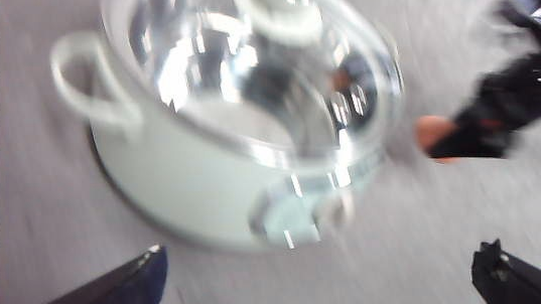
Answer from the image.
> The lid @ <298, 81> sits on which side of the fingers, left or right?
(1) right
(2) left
2
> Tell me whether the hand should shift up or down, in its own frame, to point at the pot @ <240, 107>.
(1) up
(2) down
2
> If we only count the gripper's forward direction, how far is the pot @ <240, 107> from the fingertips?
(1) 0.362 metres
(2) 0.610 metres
1
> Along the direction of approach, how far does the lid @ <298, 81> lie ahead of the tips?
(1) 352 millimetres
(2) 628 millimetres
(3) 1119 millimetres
1
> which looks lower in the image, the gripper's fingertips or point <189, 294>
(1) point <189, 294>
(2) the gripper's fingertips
1
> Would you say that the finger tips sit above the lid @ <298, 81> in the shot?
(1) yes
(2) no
2
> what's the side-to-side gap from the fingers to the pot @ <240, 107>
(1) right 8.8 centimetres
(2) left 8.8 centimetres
2
